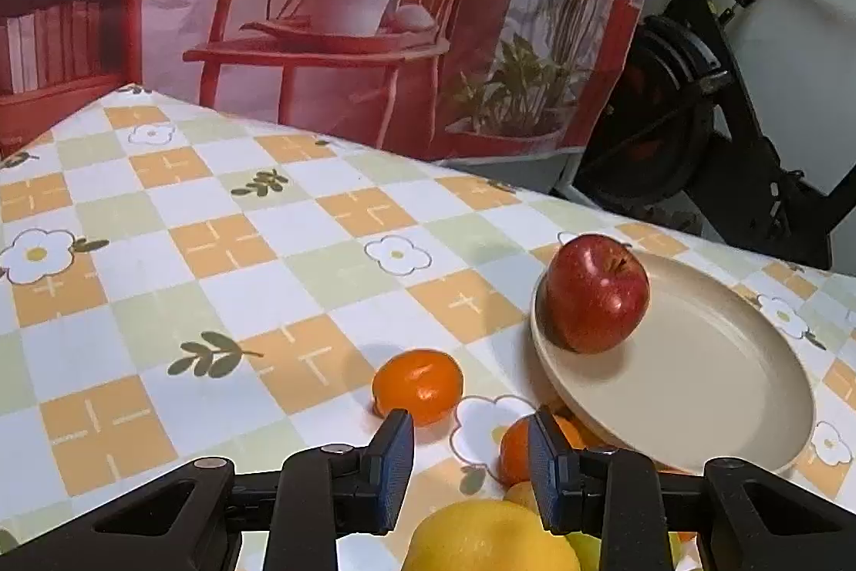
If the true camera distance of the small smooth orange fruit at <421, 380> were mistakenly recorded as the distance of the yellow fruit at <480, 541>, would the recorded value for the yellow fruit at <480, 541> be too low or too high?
Too high

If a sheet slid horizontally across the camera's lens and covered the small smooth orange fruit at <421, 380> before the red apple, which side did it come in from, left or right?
Left

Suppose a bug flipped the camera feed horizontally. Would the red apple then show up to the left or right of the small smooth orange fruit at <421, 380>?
Left

